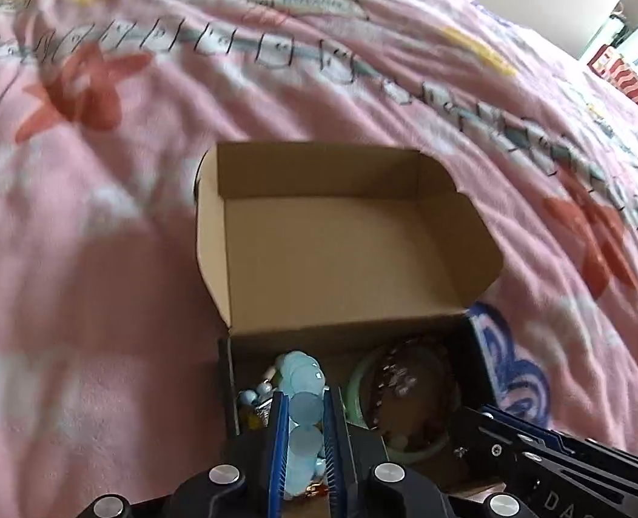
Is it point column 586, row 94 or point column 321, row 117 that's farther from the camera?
That's point column 586, row 94.
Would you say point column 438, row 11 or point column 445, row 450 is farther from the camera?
The more distant is point column 438, row 11.
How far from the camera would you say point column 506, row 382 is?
That's 234 millimeters.
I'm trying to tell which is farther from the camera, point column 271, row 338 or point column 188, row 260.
It's point column 188, row 260.
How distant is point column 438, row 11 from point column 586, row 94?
My estimate is 328 millimeters.
